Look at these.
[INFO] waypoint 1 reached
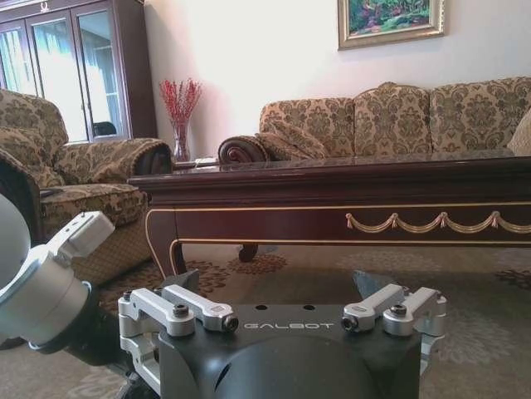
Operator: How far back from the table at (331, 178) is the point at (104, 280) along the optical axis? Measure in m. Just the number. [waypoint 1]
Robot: 0.59
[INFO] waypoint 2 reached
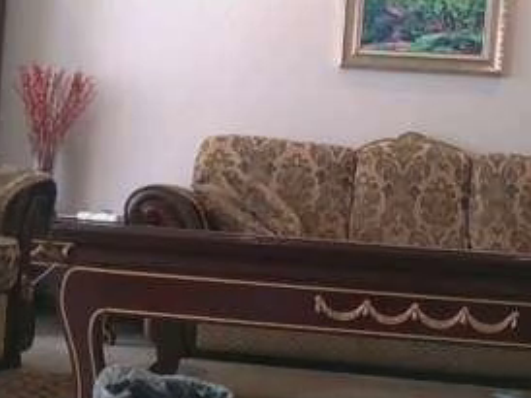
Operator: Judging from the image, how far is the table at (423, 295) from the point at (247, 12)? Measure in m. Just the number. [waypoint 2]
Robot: 2.53
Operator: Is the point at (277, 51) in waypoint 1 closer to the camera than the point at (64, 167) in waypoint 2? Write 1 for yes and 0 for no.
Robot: 1
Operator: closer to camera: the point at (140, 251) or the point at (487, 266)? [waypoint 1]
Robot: point at (487, 266)
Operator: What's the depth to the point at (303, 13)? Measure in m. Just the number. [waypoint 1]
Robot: 2.70
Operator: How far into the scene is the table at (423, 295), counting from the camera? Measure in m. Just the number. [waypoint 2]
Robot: 1.68
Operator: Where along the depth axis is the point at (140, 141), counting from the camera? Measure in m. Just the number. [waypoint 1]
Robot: 1.72
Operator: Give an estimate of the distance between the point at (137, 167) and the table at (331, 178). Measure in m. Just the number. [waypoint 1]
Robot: 1.12
